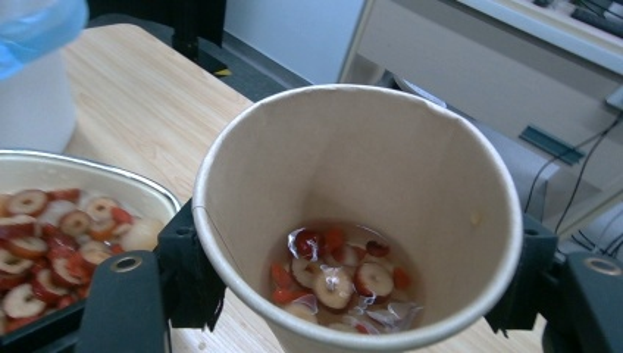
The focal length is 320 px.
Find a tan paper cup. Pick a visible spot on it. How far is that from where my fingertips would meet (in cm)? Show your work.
Where the fingertips would meet: pixel (335, 200), depth ≈ 11.2 cm
Tan paper cup: pixel (351, 153), depth ≈ 12.7 cm
Ahead = object depth - fingertip depth = 12.7 - 11.2 = 1.5 cm
Right of the fingertips ≈ 0.8 cm
Down from the fingertips ≈ -1.8 cm
Distance = sqrt(ahead^2 + right^2 + down^2) = sqrt(1.5^2 + 0.8^2 + (-1.8)^2) = 2.5 cm
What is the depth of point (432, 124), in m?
0.096
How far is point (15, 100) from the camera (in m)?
0.255
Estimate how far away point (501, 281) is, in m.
0.061
